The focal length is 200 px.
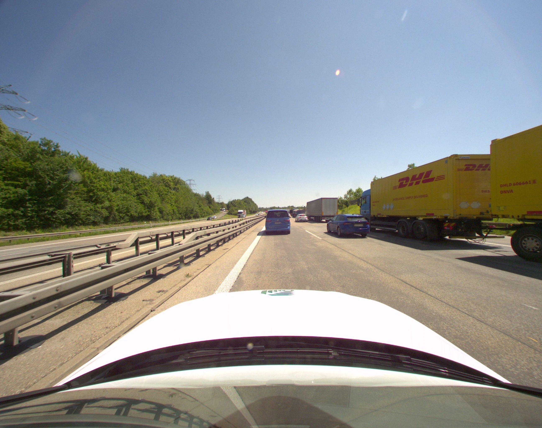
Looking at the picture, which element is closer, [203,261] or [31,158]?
[203,261]

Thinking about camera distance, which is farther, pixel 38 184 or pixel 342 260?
pixel 38 184

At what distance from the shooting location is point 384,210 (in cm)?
1424

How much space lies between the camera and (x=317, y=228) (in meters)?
19.5

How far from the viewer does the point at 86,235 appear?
25.3 m

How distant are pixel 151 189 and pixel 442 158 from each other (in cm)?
5971

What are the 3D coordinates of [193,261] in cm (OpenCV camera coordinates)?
(-267, 159, 667)

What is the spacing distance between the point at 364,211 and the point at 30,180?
3625cm

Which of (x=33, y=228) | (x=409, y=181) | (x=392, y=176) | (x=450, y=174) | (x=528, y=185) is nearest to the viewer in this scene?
(x=528, y=185)

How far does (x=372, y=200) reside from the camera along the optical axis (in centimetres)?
1582

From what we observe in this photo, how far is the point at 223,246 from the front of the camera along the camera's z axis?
33.4ft

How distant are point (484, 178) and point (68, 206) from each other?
4036cm

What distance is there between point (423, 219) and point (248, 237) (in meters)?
10.1

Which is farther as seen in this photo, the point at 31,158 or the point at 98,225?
the point at 98,225

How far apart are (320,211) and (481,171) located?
24.3 metres

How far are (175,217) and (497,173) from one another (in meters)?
74.4

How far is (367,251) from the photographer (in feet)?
25.6

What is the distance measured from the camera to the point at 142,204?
47.2 metres

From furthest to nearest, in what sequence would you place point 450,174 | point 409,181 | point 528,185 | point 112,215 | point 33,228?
point 112,215 → point 33,228 → point 409,181 → point 450,174 → point 528,185

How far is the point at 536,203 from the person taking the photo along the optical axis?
5954mm

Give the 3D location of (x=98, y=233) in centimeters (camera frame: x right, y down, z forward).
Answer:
(-2320, 274, 2669)

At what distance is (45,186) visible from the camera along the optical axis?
2338cm

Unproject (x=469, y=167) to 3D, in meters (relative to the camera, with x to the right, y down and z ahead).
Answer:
(8.29, -1.92, 8.63)
